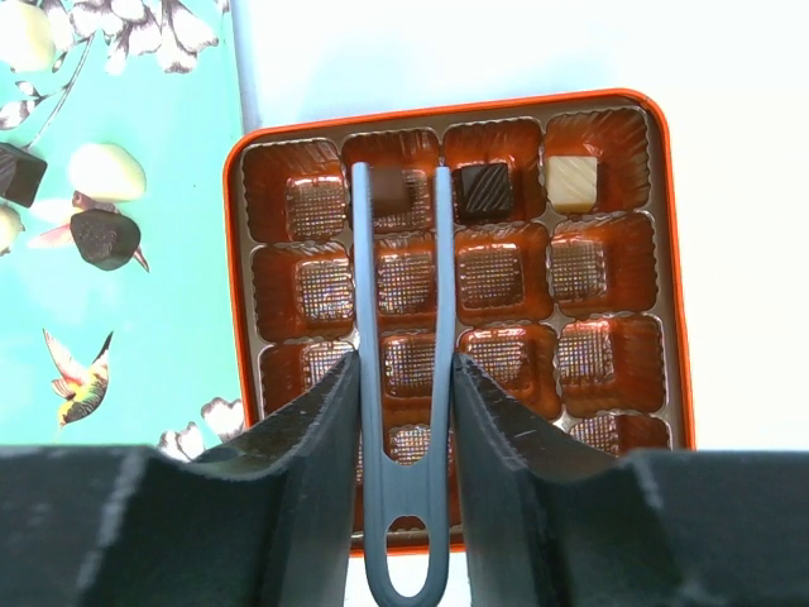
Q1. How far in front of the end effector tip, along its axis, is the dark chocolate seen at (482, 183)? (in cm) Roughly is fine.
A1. 9 cm

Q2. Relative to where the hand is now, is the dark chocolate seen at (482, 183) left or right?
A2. right

